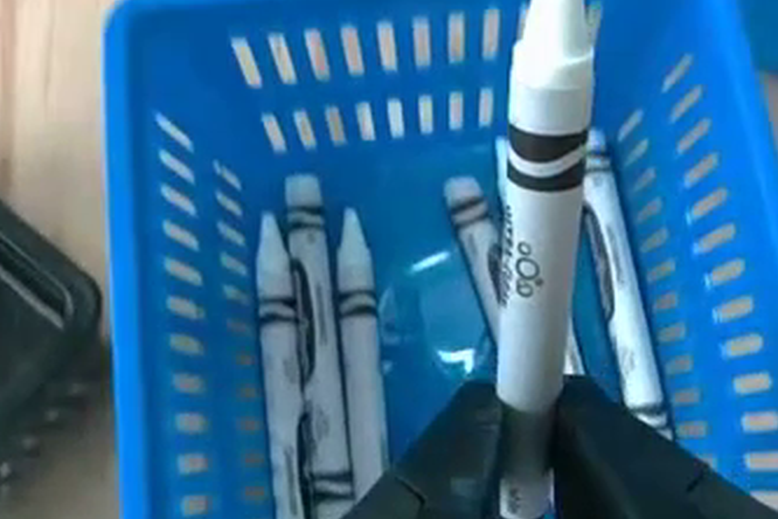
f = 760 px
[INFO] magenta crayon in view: N
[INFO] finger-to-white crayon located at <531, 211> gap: 4 centimeters
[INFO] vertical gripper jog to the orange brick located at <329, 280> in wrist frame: Not in the image
